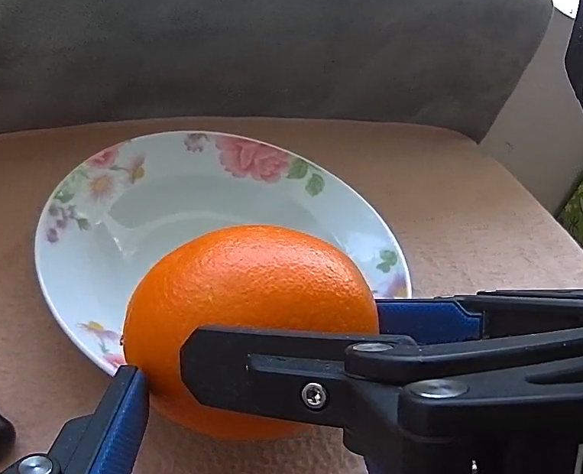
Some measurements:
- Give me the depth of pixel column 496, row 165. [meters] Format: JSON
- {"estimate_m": 0.445}
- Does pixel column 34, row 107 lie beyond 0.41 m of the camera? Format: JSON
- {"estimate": false}
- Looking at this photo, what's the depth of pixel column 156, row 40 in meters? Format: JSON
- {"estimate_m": 0.256}
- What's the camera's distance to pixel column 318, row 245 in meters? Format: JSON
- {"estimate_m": 0.139}
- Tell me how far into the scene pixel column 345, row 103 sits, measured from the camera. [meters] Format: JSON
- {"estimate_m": 0.376}
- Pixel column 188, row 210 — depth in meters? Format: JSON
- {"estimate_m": 0.257}
